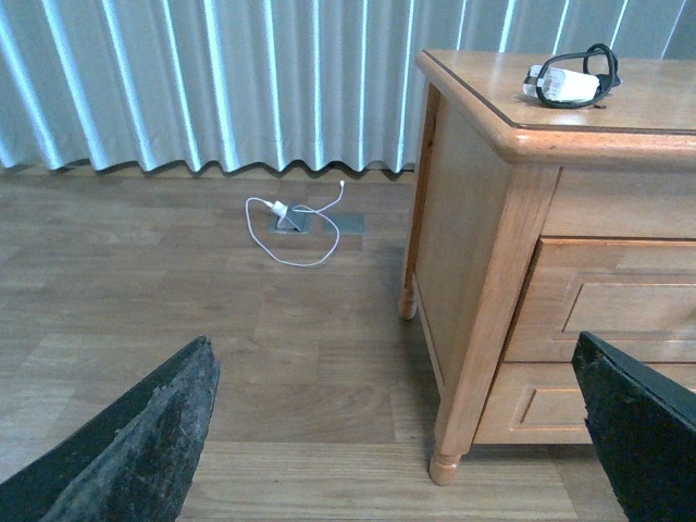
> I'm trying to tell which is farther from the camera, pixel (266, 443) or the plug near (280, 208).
plug near (280, 208)
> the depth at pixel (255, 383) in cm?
78.8
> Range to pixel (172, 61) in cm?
133.0
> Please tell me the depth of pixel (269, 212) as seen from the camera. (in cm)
137.9
